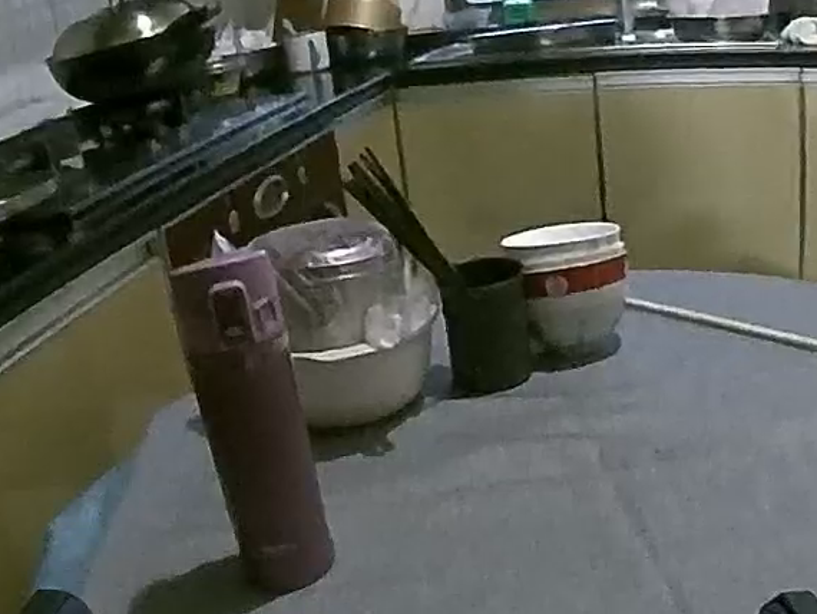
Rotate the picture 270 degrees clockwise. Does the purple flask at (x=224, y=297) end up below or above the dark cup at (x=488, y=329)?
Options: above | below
below

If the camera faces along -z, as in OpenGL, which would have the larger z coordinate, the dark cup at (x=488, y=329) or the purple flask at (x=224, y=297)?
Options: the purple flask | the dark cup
the purple flask

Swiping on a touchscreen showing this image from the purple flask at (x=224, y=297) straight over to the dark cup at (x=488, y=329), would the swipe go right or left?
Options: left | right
right

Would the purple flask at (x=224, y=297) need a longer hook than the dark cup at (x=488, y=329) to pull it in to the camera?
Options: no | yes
no

